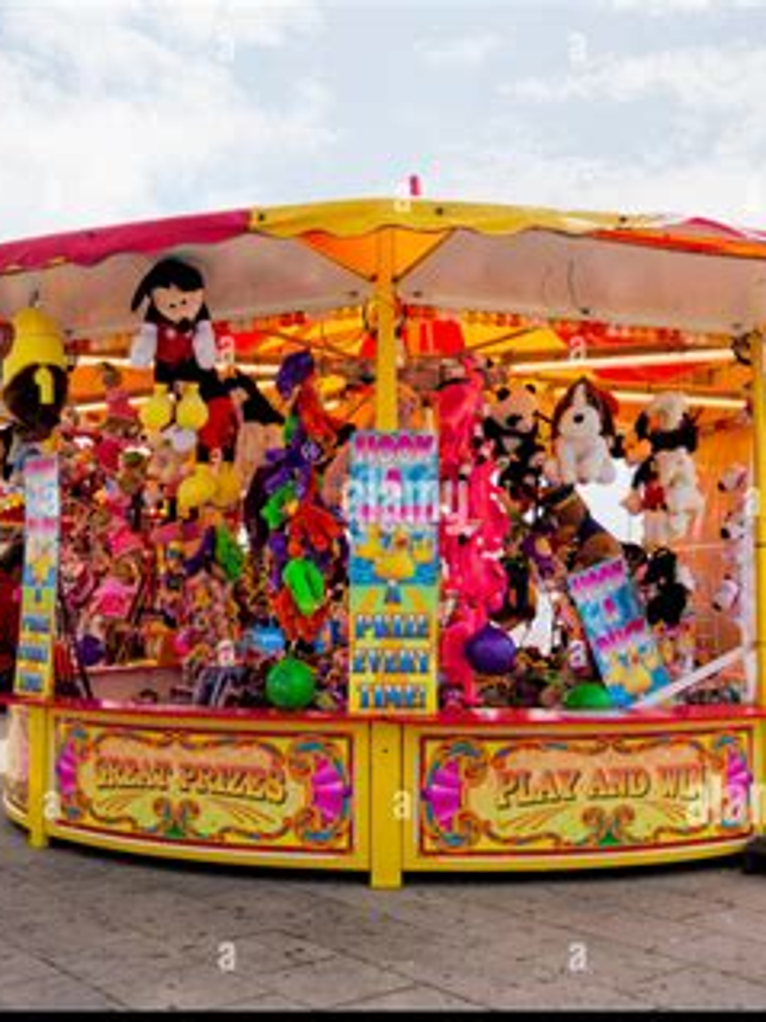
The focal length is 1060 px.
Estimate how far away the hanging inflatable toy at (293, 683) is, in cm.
612.5
